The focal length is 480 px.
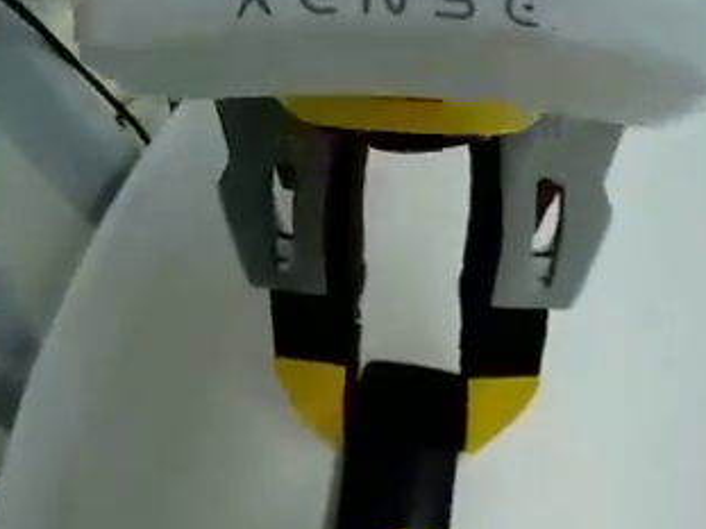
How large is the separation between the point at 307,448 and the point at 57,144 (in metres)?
0.192

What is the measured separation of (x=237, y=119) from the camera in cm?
10.3

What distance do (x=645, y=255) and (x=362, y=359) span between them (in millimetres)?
156

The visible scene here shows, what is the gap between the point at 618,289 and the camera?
0.204m

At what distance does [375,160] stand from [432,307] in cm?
8.7

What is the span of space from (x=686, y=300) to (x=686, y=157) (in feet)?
0.390

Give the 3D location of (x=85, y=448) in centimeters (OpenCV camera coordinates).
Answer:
(-11.2, 7.2, 16.4)

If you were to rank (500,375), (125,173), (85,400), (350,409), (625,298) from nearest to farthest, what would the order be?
(500,375)
(350,409)
(85,400)
(625,298)
(125,173)

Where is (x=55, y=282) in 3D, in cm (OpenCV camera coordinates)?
(-16.3, 0.7, 22.7)

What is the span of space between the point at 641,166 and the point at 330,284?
22.8 centimetres

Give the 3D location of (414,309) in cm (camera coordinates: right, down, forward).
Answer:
(2.5, 1.9, 19.8)

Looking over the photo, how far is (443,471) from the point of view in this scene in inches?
5.89

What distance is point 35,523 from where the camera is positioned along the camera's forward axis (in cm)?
14.6

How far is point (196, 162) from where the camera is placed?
242mm

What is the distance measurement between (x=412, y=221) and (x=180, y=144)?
0.444 ft

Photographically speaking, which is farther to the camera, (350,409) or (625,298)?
(625,298)

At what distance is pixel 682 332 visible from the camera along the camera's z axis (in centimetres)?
19.1

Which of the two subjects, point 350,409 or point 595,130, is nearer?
point 595,130

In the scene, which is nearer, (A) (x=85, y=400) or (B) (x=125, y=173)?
(A) (x=85, y=400)

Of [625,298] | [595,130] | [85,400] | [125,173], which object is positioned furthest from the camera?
[125,173]

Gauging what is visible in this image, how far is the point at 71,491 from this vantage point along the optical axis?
0.155 m

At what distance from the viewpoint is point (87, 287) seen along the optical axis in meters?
0.203

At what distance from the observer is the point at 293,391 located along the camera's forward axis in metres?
0.140
